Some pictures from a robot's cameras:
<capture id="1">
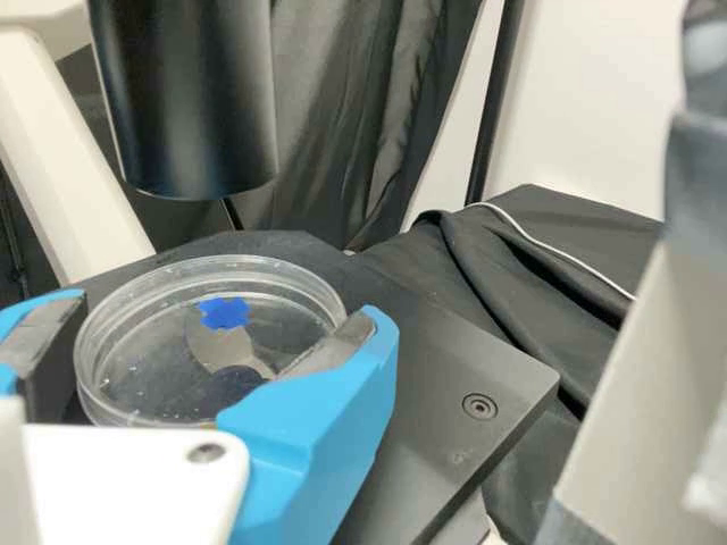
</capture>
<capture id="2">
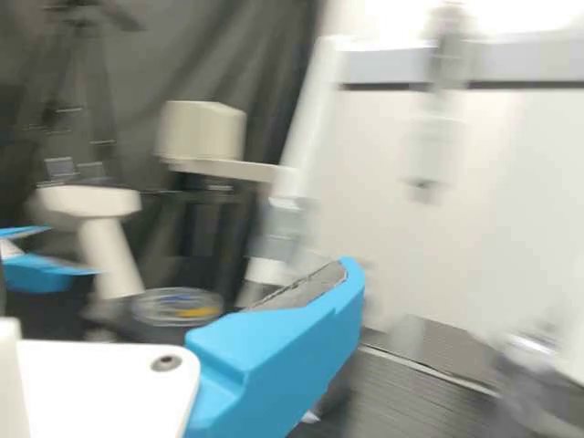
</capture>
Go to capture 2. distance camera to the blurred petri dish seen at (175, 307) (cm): 53.6
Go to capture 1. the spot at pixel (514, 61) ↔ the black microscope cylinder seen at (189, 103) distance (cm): 98.9
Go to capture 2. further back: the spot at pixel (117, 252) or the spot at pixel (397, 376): spot at pixel (117, 252)
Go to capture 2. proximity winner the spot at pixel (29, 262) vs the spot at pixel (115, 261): spot at pixel (29, 262)
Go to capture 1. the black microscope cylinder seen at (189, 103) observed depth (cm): 13.0
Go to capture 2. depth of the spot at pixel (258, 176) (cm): 45.3
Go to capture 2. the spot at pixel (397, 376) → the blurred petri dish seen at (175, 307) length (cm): 29.6
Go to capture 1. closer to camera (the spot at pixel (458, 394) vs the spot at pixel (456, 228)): spot at pixel (458, 394)
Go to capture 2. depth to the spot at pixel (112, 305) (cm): 52.2
